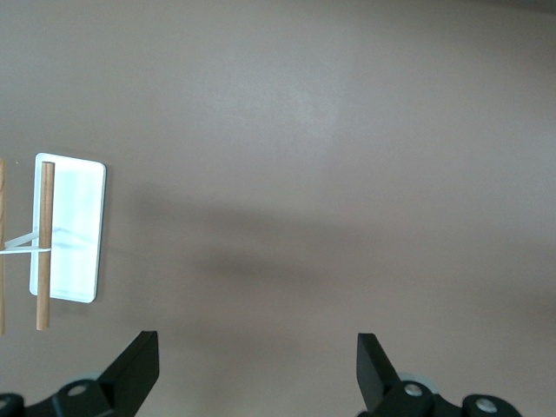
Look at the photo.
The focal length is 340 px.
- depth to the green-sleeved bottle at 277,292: Not in view
